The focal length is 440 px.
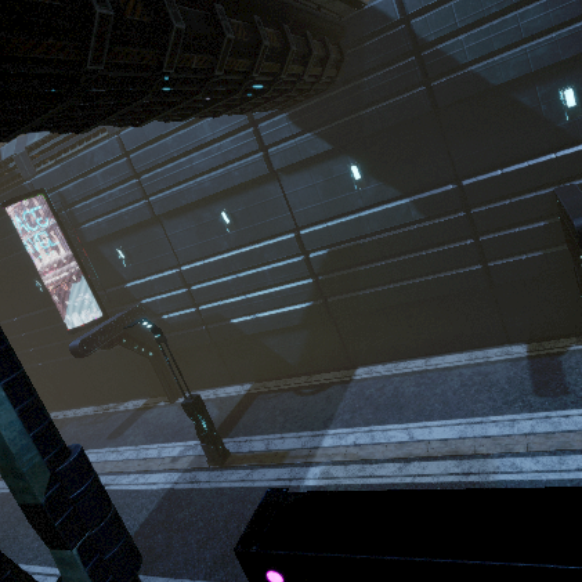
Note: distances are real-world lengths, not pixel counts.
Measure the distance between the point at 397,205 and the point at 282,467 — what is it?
29.6 ft

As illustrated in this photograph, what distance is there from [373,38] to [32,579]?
1414 centimetres

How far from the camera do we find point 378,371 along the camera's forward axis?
17027 millimetres

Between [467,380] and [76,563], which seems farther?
[467,380]

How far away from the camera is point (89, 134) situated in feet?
61.7

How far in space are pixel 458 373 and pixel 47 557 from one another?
13.9m

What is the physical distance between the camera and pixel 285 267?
17.2m

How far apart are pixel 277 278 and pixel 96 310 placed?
417 inches

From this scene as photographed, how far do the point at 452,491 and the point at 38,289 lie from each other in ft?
83.4

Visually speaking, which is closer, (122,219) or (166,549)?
(166,549)

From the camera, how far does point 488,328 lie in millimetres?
15113

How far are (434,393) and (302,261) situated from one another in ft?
21.4

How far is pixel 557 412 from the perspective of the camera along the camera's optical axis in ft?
37.6

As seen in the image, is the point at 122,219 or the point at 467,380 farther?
the point at 122,219

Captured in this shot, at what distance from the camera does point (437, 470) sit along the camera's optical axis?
11.5 meters

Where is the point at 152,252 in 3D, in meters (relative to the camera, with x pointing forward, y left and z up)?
(19.89, 6.02, 1.81)

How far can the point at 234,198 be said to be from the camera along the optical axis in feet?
56.0

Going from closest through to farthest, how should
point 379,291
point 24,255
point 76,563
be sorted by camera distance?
point 76,563 < point 379,291 < point 24,255

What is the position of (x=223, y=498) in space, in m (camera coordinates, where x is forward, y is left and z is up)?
(14.10, 1.93, -6.02)

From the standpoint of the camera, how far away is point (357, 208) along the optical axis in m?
15.2

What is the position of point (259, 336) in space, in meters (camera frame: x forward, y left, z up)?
(19.41, 1.29, -1.84)

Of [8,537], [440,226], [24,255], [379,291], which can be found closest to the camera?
[440,226]

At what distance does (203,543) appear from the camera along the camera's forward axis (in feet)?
41.8
